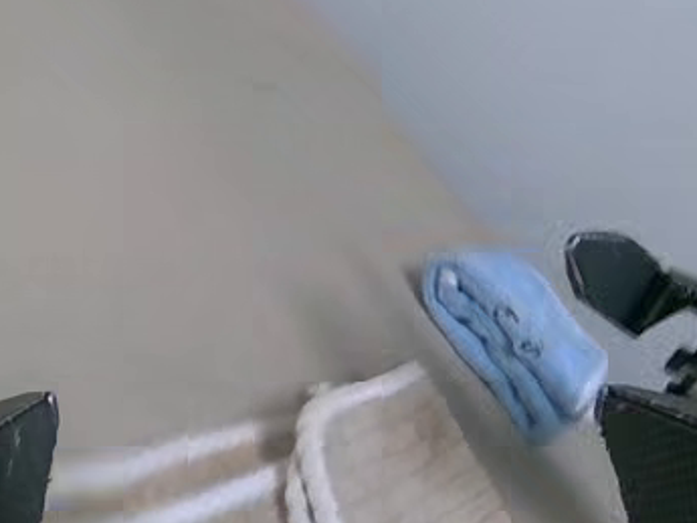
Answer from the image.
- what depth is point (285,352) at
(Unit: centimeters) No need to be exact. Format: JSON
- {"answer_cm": 38}
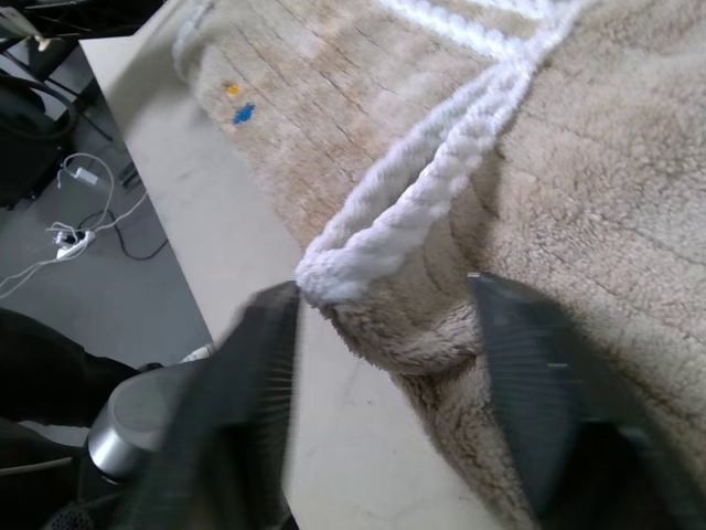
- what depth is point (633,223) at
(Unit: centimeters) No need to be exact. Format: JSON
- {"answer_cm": 9}
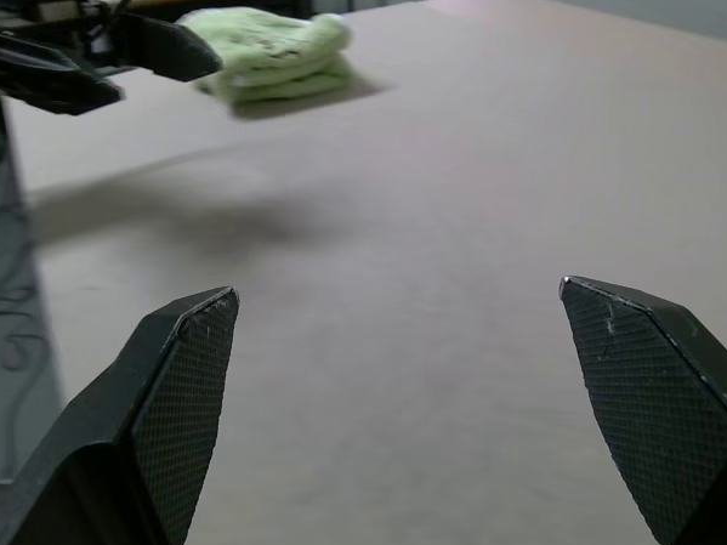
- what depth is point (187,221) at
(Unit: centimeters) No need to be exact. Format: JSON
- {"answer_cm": 30}
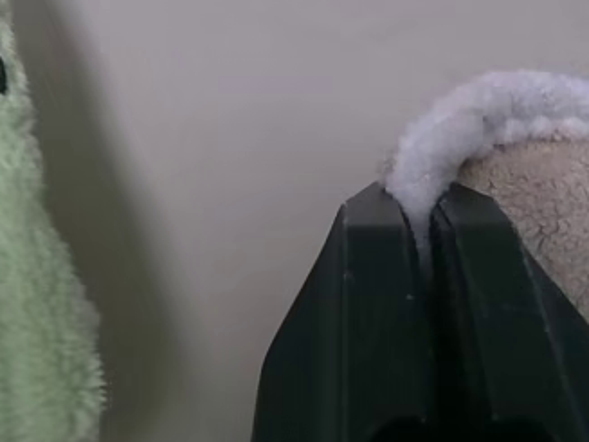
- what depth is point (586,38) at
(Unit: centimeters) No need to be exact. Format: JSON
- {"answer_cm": 19}
